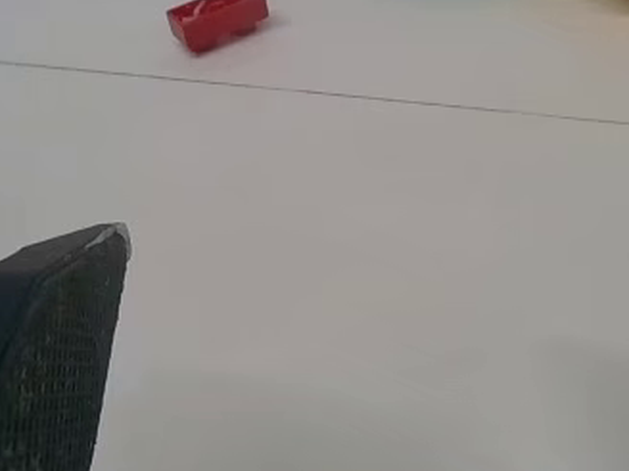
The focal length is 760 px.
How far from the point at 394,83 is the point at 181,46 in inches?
3.58

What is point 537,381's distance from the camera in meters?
0.138

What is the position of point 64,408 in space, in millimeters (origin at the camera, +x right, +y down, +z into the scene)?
(-25, 17, 79)

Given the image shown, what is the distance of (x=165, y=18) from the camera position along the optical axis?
0.995ft

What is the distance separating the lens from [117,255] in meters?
0.097

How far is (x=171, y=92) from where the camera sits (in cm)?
25.8

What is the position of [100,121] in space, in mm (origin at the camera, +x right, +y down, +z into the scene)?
(-70, -38, 251)

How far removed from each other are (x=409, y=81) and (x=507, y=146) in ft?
0.152

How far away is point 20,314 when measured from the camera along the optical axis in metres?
0.071

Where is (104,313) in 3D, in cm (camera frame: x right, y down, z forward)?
(-2.5, 0.9, 9.3)

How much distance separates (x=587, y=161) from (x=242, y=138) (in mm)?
98

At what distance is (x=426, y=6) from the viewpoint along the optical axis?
267 mm

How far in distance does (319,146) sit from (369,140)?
0.014 meters

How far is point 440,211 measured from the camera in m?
0.186

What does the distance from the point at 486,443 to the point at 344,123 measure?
0.116m

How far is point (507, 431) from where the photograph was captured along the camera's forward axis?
133 millimetres

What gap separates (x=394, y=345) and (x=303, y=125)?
0.092 m

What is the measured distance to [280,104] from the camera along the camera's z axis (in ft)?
0.786
